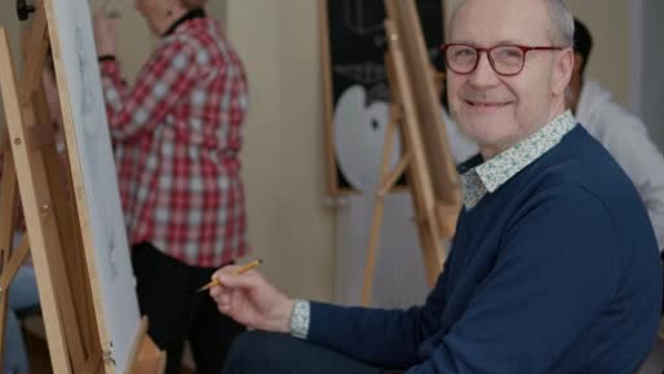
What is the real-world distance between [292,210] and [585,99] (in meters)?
1.32

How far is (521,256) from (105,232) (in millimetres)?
726

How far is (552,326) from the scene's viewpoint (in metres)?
1.33

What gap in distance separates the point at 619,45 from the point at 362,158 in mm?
1692

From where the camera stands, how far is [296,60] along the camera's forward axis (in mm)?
4033

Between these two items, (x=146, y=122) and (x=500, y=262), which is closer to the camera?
(x=500, y=262)

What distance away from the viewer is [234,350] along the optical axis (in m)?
1.75

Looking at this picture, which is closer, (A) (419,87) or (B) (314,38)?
(A) (419,87)

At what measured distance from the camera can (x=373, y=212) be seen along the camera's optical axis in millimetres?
3476

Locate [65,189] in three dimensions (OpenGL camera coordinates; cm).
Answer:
(-45, 0, -180)

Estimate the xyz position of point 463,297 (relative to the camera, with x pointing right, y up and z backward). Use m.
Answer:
(0.19, -0.16, -1.50)

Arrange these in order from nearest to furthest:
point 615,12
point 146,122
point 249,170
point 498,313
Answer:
point 498,313 < point 146,122 < point 249,170 < point 615,12

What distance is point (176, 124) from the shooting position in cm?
270

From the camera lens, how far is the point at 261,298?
185 centimetres

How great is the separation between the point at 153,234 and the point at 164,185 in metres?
0.13

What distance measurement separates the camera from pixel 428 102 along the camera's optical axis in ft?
9.69

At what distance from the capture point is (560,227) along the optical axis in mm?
1341

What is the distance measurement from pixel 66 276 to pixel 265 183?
7.48ft

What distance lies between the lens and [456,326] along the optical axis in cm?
138

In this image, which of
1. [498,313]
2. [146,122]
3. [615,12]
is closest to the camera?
[498,313]

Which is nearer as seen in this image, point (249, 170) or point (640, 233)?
point (640, 233)

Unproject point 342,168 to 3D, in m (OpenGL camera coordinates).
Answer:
(0.04, 0.07, -4.13)

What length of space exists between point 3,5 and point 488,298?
301 centimetres
